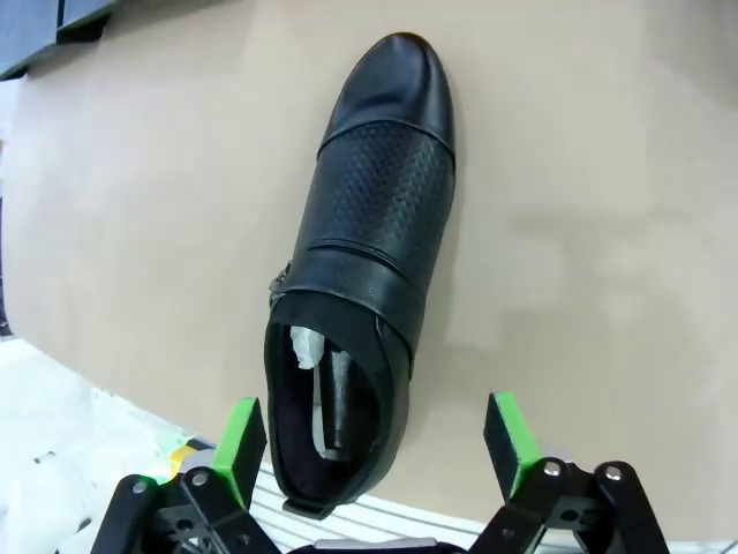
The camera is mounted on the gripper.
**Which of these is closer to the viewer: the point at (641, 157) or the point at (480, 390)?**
the point at (641, 157)

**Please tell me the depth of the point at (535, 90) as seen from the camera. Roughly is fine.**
9 in

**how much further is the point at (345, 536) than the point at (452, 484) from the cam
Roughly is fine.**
8 in

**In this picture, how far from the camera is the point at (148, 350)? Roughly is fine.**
14 in

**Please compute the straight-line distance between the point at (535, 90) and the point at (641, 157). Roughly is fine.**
3 in

